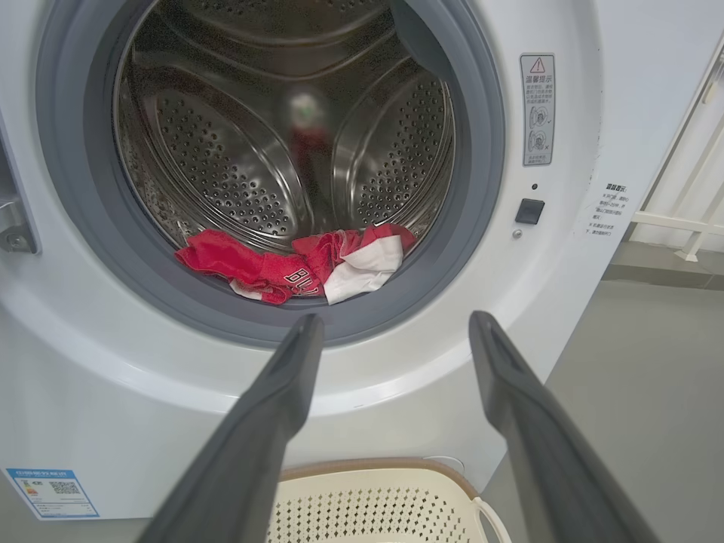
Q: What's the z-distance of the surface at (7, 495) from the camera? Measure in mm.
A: Approx. 471 mm.
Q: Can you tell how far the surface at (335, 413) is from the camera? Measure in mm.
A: Approx. 384 mm.
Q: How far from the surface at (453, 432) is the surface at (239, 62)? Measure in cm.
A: Approx. 52.1 cm.
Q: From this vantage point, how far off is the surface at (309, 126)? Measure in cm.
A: Approx. 51.6 cm.
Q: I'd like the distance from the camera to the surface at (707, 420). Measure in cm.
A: Approx. 69.2 cm.
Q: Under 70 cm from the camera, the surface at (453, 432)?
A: Yes.
